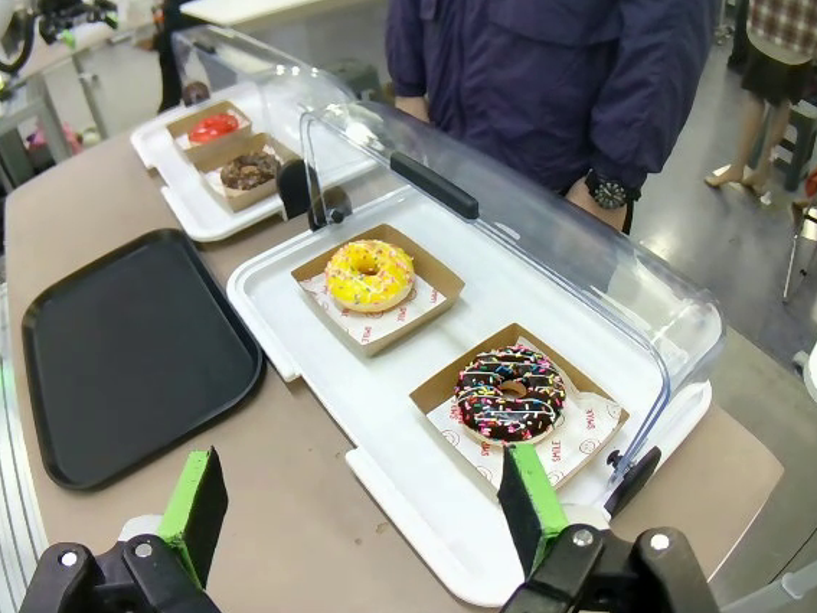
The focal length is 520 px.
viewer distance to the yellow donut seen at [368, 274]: 53 cm
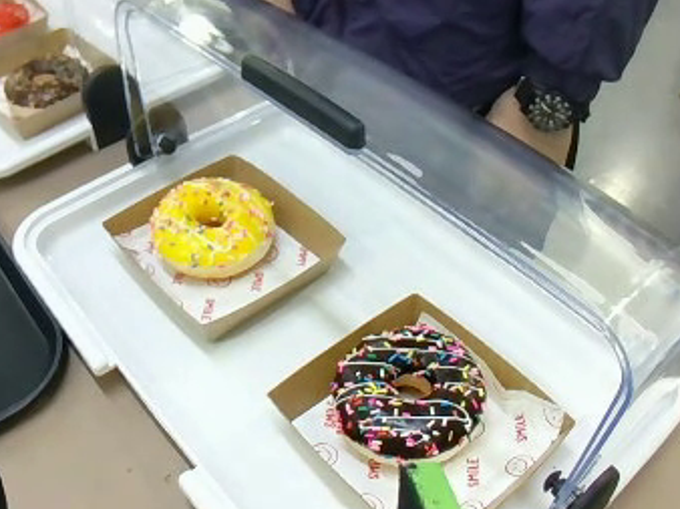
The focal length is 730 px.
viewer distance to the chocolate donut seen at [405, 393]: 41 cm
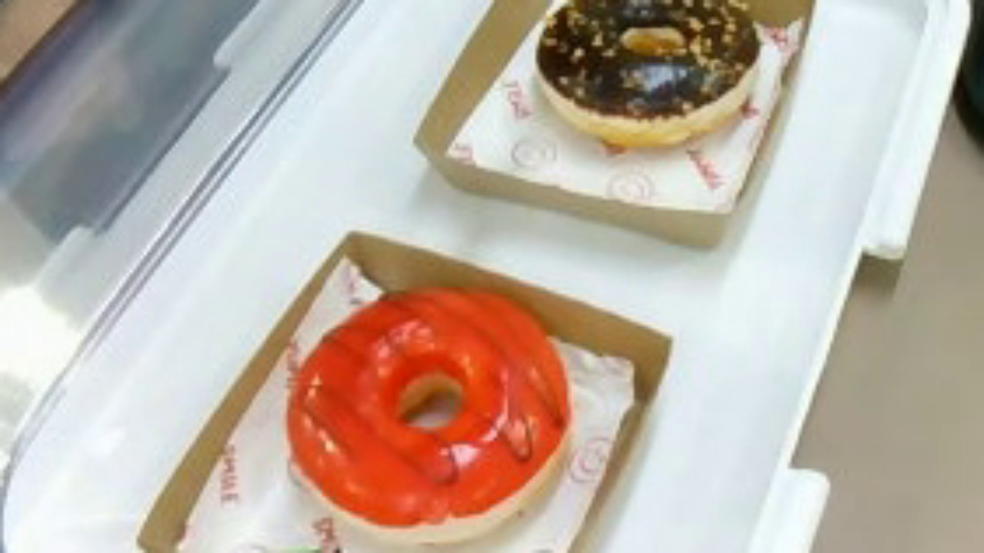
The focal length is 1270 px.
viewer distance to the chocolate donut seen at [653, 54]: 54 cm
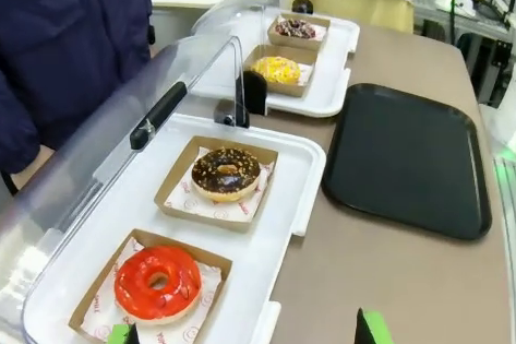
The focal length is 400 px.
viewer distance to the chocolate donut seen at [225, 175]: 53 cm
